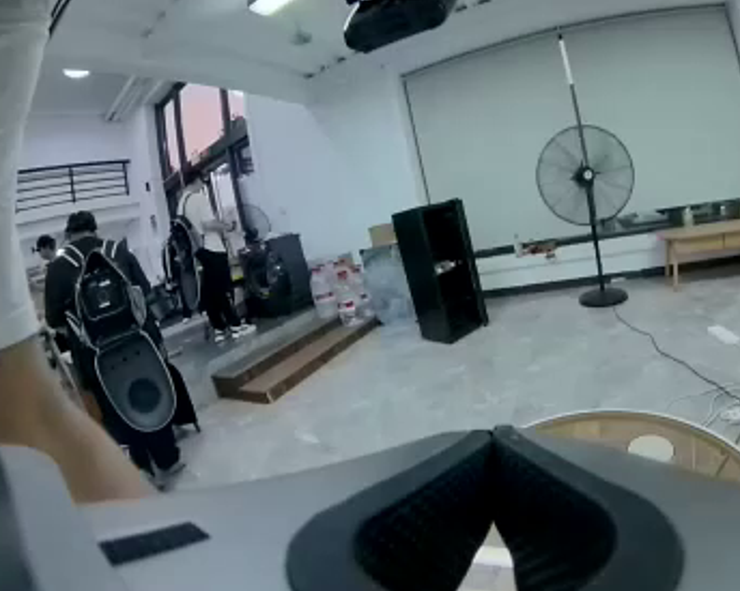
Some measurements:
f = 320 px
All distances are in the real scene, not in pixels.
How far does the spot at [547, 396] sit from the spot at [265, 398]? About 192.6 centimetres
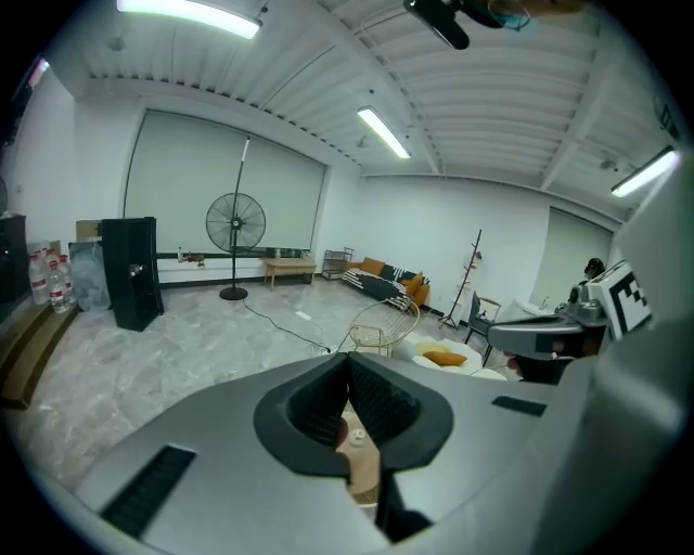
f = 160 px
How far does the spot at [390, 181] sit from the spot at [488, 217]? About 220.7 centimetres
